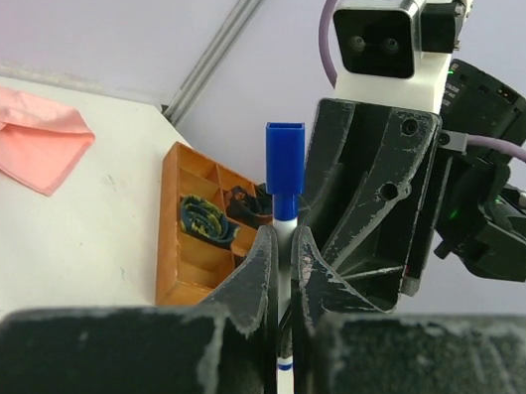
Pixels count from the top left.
the small navy-blue plastic pen cap seen at [283, 136] len - 3cm.
direct distance the small navy-blue plastic pen cap seen at [283, 136]–the pink cloth seen at [30, 136] - 52cm.
the pink cloth seen at [30, 136] z distance from camera - 52cm.
